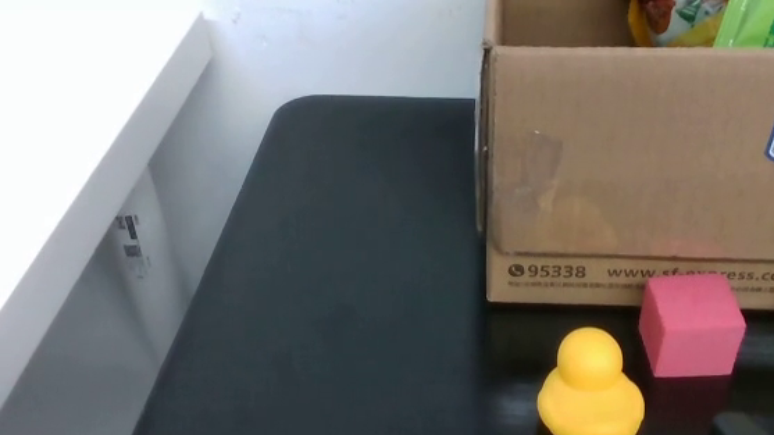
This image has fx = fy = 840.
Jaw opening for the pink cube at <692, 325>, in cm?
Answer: That'd be about 5.0 centimetres.
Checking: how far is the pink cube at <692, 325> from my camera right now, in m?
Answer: Roughly 0.388 metres from the viewpoint.
